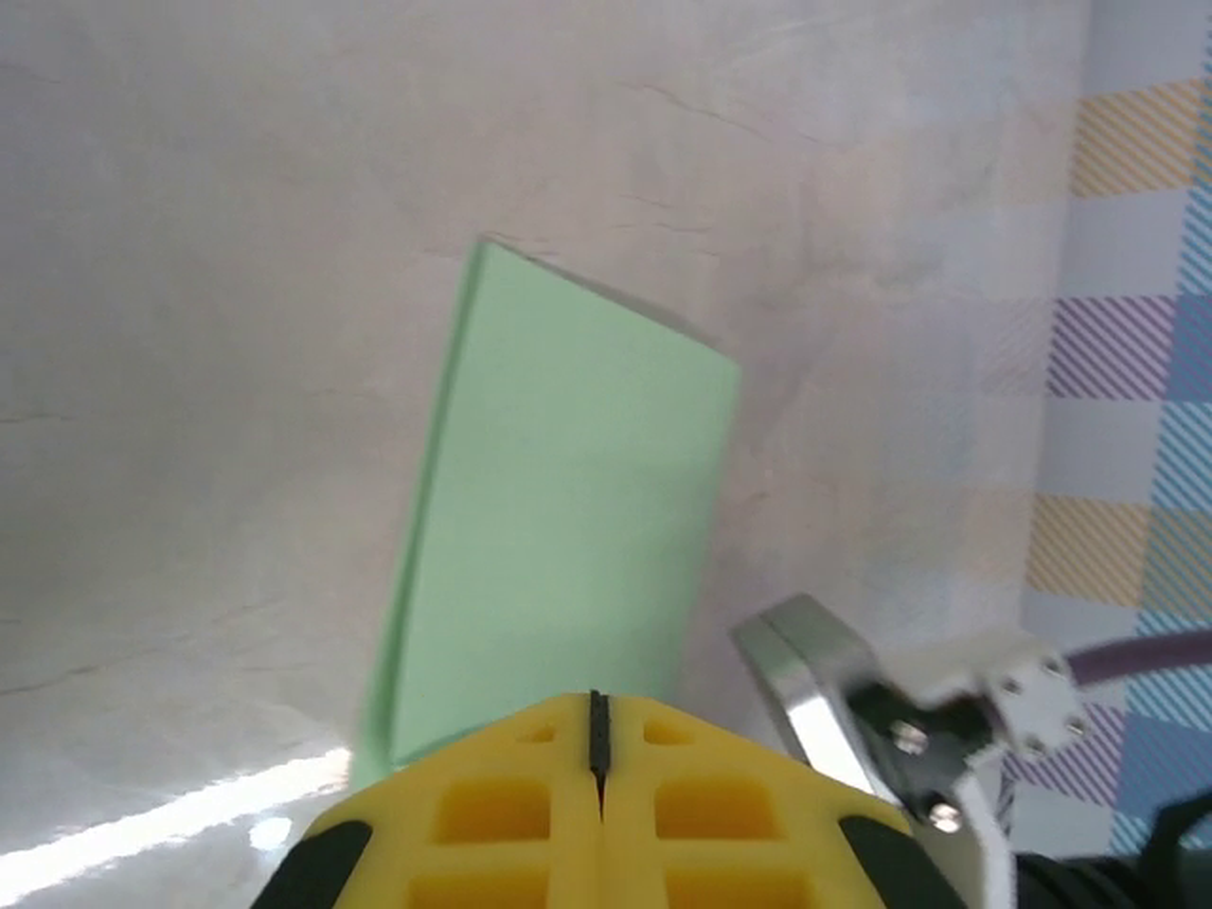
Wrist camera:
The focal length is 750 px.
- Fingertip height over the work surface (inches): 2.3
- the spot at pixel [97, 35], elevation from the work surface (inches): 0.0
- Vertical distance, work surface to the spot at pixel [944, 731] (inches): 3.0
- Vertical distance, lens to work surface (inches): 4.5
